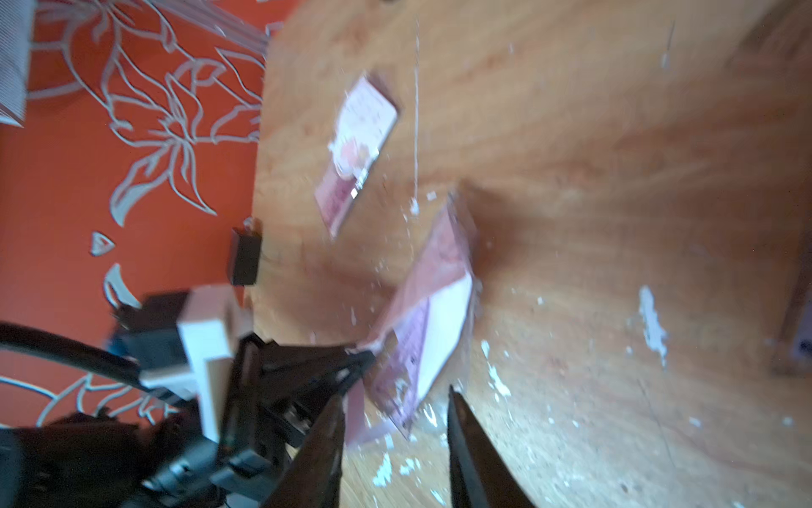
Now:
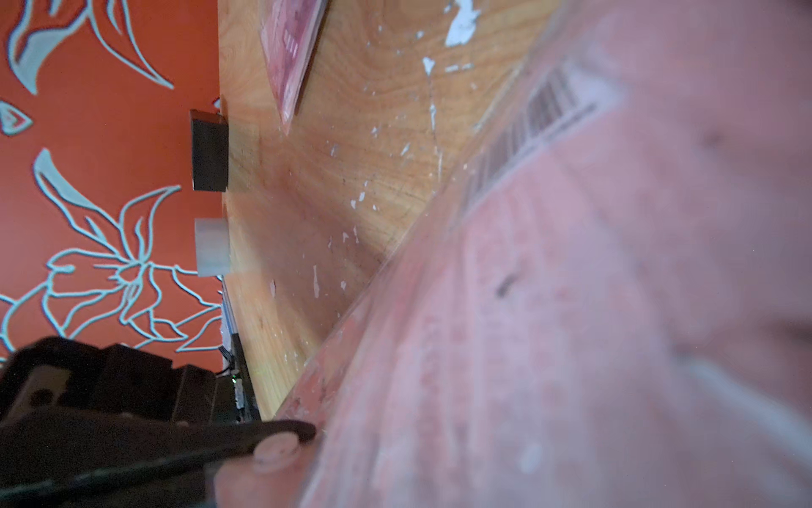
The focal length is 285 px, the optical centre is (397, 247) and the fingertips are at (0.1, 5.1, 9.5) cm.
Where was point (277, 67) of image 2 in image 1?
[328, 211]
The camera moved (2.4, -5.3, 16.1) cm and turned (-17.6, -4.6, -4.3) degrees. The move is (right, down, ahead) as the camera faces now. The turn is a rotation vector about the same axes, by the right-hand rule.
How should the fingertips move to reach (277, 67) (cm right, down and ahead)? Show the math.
In image 1: (328, 211)
Lens distortion: small
With the camera's turn undone = (328, 211) rotated by (17.6, 4.6, 4.3) degrees = (353, 112)
Parallax in x = 353 − 277 = 76 px
Pixels from centre = 353 − 397 = -44 px
Depth = (focal length × move right − pixels from centre × move ahead) / parallax = (285 × 2.4 − (-44) × 16.1) / 76 = (684 − (-708.4)) / 76 = 1392.4 / 76 = 18.3 cm
Right of the camera ≈ -7.7 cm
Down from the camera ≈ -10.8 cm
Offset = (right, down, depth) − fingertips = (-7.7, -10.8, 18.3) − (0.1, 5.1, 9.5) = (-7.8, -15.9, 8.8) cm
Between the fingers? no
